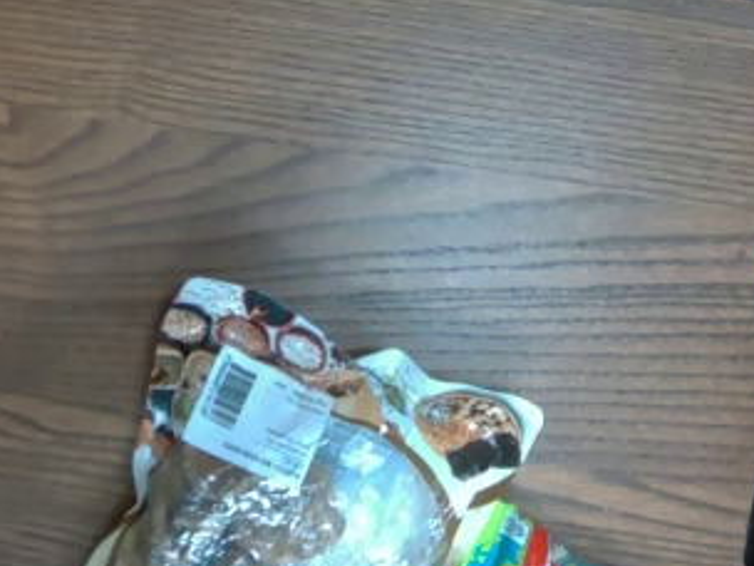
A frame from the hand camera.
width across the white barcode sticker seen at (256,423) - 0.047 metres
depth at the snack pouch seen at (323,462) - 0.303 metres
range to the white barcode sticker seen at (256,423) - 0.305 metres
